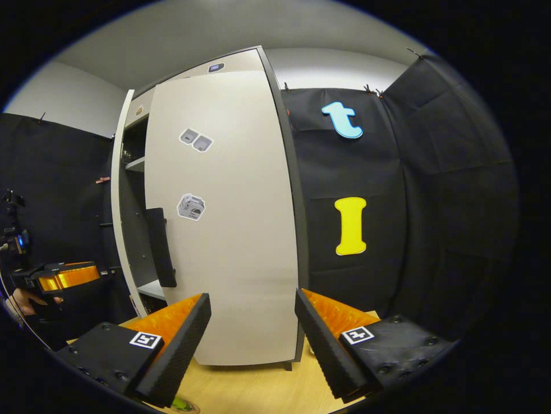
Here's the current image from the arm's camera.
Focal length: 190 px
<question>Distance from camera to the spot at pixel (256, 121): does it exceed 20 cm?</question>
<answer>Yep</answer>
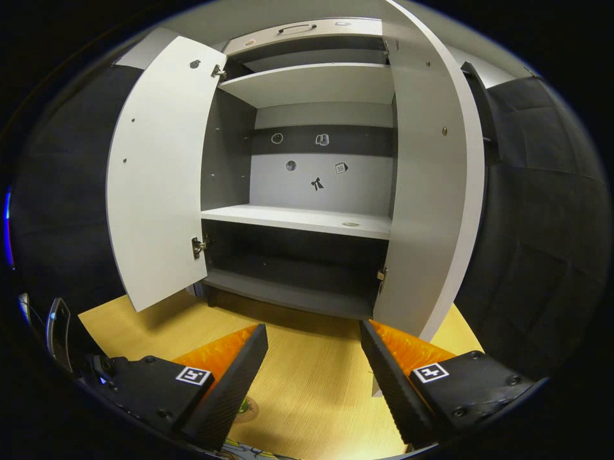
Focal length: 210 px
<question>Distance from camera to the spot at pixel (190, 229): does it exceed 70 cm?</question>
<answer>Nope</answer>
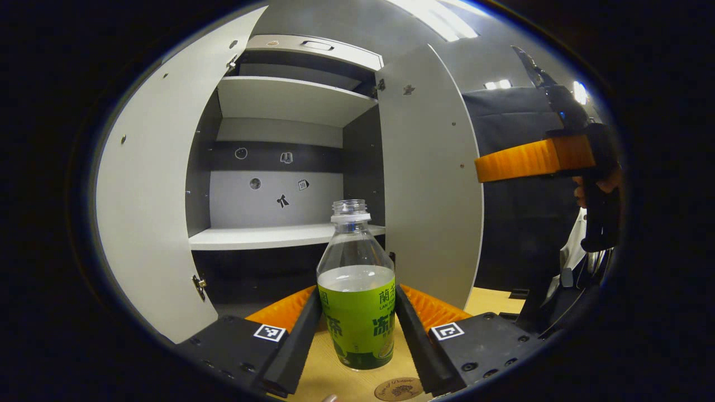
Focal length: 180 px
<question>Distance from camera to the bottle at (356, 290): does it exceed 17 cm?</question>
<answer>Nope</answer>
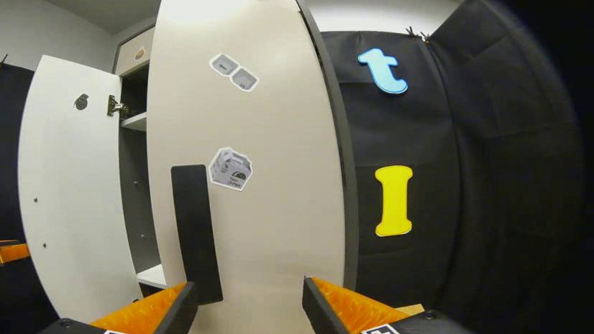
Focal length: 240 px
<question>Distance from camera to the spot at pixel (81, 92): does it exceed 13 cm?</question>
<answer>Yep</answer>
